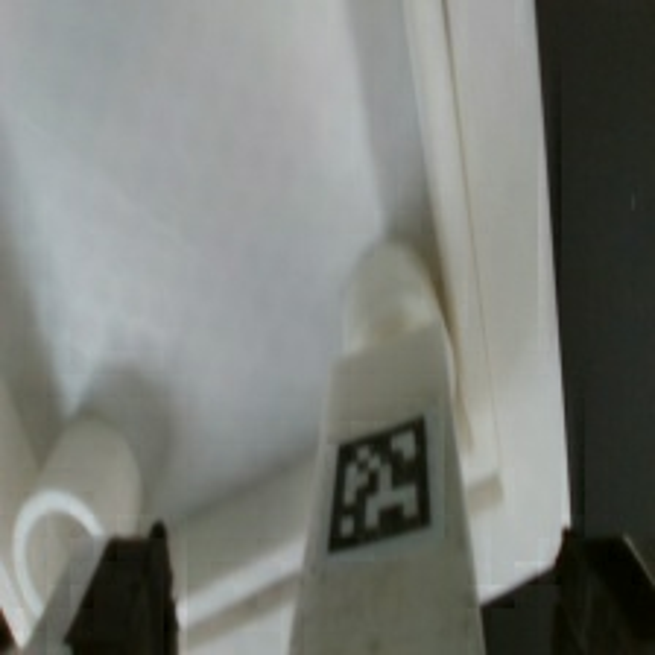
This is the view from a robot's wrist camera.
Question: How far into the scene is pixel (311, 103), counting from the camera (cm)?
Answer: 14.4cm

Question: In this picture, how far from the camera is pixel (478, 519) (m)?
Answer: 0.151m

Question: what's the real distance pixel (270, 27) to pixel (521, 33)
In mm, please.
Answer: 70mm

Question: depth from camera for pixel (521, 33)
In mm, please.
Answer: 115mm

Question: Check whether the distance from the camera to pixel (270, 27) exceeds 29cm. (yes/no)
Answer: no

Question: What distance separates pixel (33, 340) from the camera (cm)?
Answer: 16.1cm

